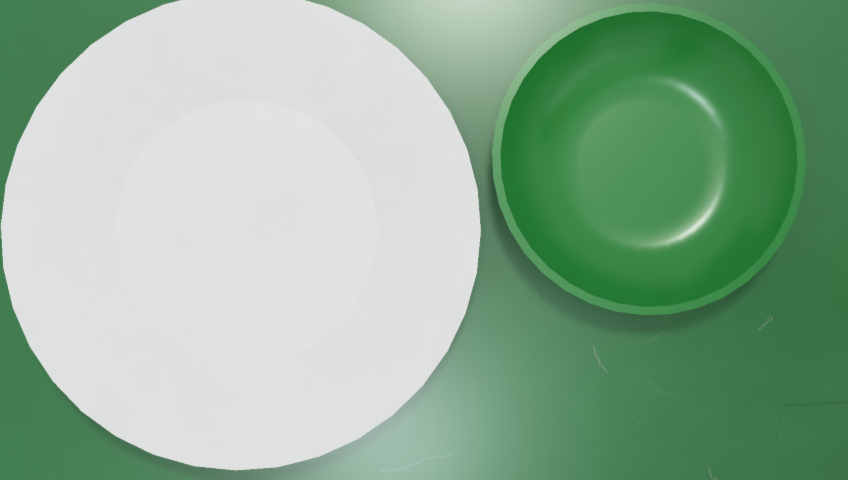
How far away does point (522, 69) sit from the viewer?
1.600 ft

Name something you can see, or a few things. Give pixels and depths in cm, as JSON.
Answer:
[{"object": "plate", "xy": [240, 231], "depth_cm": 50.2}]

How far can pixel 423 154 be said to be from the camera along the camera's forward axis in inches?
19.45

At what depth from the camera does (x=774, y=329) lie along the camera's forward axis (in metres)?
0.504

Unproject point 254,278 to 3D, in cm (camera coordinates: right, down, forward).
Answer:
(-6.2, 1.4, 50.1)

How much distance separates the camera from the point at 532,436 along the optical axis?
50.1 cm

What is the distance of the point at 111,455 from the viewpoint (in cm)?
50.1

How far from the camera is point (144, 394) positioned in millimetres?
490

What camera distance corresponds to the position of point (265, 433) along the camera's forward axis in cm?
48.7

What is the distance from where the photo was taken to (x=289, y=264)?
0.501 metres

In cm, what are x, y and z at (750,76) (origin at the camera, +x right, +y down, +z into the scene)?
(11.8, -5.9, 49.3)

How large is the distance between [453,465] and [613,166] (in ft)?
0.411

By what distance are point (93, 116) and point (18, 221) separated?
0.047 meters

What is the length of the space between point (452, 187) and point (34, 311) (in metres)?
0.157

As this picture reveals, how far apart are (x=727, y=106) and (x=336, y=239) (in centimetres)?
15.2
